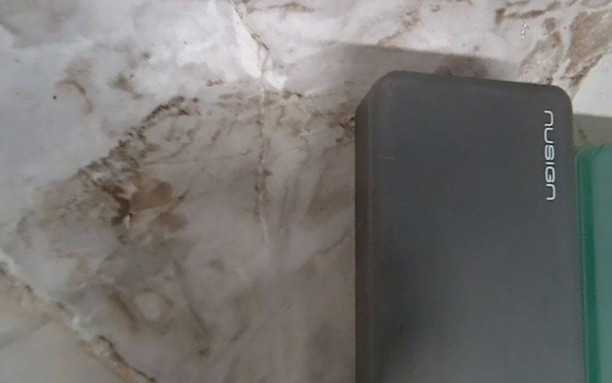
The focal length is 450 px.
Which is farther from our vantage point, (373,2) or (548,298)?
(373,2)

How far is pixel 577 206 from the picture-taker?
14.3 centimetres

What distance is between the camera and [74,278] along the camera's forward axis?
0.136 metres

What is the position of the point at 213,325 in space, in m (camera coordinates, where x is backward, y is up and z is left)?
(-0.141, -0.038, 0.027)

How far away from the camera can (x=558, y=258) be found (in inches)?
5.27

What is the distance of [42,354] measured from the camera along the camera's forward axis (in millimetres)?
133

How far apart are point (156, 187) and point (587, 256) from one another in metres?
0.137

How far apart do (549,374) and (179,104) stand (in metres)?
0.135

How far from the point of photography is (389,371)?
123mm

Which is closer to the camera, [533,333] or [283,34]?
[533,333]

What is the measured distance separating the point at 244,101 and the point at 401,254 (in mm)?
67

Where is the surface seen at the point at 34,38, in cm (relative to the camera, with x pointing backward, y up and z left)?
(-13.8, 4.1, 7.7)

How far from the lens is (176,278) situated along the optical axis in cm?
14.0

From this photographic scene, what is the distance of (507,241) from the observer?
132 millimetres

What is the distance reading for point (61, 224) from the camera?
13.6 centimetres

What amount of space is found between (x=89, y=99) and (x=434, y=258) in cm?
10.9

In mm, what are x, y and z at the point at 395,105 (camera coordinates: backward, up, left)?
(-129, 23, -26)

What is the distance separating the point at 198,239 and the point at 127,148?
3.3 cm

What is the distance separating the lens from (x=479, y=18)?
16.4cm

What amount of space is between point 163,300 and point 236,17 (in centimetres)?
8.5
